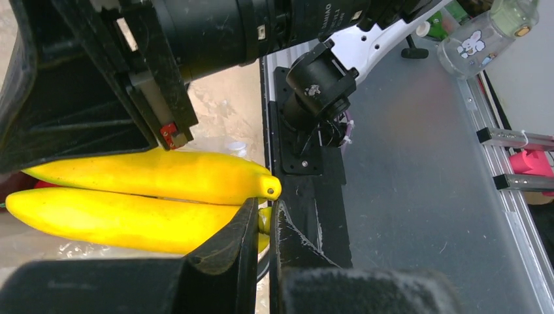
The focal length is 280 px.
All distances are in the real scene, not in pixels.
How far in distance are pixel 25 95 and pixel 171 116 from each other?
0.183 feet

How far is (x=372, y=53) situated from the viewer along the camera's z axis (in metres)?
0.333

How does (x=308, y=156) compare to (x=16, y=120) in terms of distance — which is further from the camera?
(x=308, y=156)

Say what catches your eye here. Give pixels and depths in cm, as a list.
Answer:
- banana (144, 177): 17.6 cm

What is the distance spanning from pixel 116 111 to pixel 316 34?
0.108 meters

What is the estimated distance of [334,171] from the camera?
465 millimetres

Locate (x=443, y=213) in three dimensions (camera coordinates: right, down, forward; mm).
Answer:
(302, 102, 517)

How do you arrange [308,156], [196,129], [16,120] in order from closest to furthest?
[16,120] → [196,129] → [308,156]

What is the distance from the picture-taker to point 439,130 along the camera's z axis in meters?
0.604

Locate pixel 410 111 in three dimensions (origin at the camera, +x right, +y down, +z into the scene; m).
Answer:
(0.274, -0.098, 0.593)

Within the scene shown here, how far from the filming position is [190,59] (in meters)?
0.121

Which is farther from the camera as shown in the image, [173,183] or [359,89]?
[359,89]

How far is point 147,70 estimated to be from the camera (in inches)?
4.52

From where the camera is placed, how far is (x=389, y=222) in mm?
467

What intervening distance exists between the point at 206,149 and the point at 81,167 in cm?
23.3

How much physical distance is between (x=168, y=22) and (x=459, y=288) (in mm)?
567

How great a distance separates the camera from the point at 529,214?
615 millimetres

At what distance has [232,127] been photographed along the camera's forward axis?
436 millimetres
